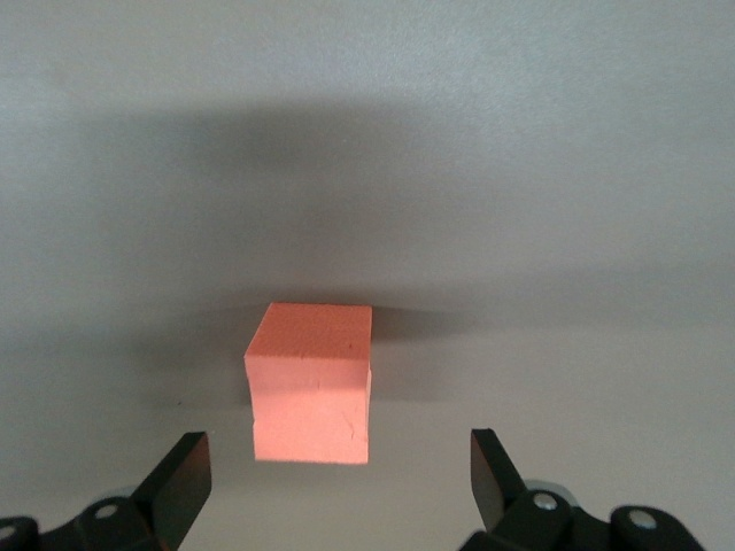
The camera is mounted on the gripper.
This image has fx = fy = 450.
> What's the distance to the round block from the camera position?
I can't tell, because I don't see any round block.
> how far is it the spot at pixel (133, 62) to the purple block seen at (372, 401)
I don't see any purple block in this image.
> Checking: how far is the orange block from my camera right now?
Somewhere near 21.8 cm.
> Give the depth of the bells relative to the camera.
I can't see the bells here.
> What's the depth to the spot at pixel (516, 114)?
Its depth is about 22.5 cm.
